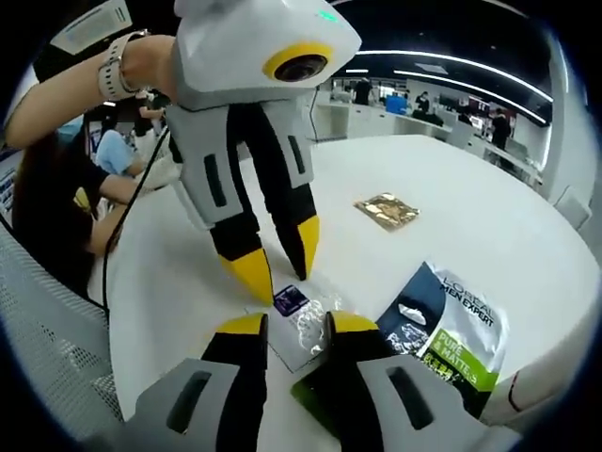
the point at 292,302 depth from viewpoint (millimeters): 134
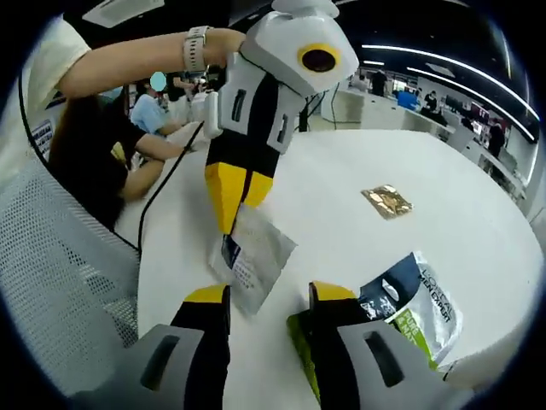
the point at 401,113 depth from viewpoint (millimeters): 1636
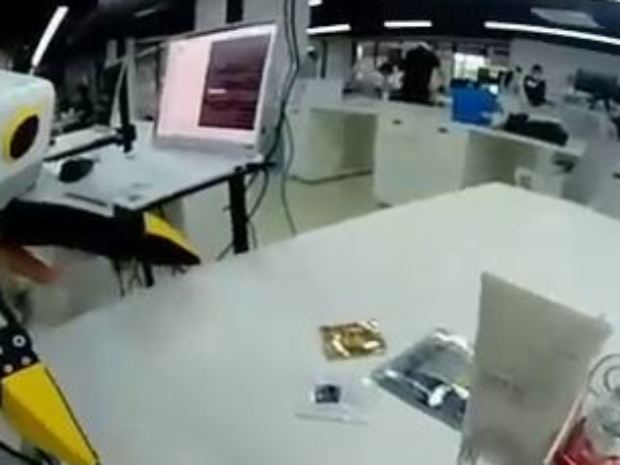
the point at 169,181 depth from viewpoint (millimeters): 645
